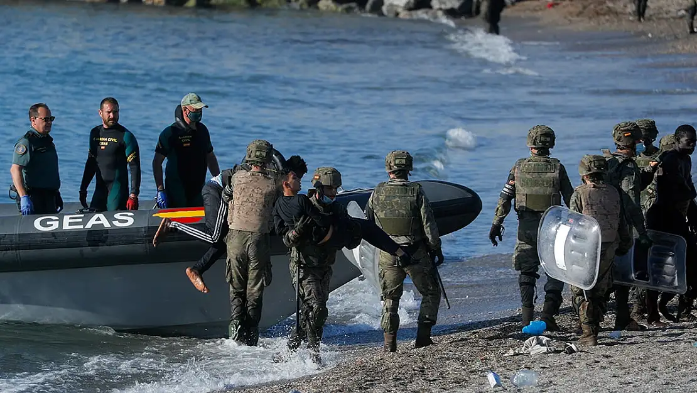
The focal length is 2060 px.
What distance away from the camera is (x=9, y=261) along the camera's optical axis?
16.8 m

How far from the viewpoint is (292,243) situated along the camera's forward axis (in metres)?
14.4

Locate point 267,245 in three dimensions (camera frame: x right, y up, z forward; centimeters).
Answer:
(-62, -37, 1562)

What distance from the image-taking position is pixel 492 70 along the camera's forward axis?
5622 cm

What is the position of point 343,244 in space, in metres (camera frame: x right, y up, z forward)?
(-0.04, -0.33, 14.40)

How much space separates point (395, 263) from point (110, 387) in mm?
2426

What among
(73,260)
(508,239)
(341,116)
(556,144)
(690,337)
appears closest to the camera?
(690,337)

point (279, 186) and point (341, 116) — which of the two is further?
point (341, 116)

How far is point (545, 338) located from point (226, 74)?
1756 inches

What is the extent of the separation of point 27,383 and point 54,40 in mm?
54642

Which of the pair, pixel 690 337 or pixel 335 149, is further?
pixel 335 149

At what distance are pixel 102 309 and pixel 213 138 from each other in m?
22.2

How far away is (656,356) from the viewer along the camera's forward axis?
13.4m

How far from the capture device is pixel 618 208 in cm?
1398

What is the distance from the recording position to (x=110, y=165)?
56.9 feet

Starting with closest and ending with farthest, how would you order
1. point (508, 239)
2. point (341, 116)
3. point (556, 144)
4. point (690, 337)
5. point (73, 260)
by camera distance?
point (690, 337) → point (73, 260) → point (508, 239) → point (556, 144) → point (341, 116)

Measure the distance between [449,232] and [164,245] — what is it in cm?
274

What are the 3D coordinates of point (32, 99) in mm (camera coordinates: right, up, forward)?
(-7533, 2304, 49062)

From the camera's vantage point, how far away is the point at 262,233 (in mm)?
15508

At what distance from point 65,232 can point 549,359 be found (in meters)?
4.89

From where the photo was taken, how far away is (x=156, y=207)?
18.0 m

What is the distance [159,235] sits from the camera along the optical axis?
16531mm

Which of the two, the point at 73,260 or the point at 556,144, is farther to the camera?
the point at 556,144
